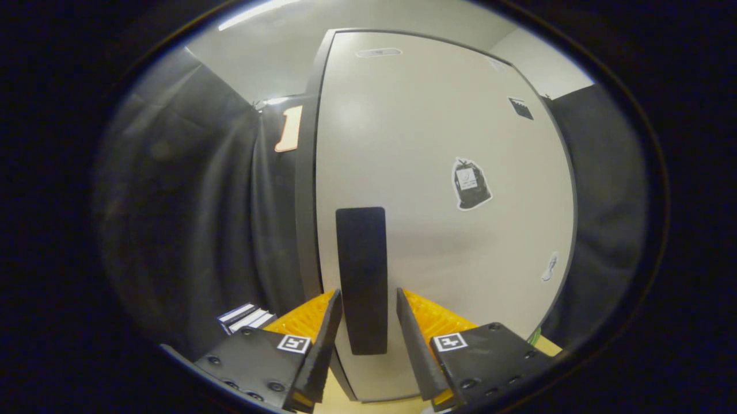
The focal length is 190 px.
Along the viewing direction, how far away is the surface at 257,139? 80.5cm
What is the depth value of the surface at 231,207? 65.1cm
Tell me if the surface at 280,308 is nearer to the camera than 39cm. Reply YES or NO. NO
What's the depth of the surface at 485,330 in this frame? 6.4cm
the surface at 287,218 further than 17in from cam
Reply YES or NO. YES
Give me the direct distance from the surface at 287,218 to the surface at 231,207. 27.0cm
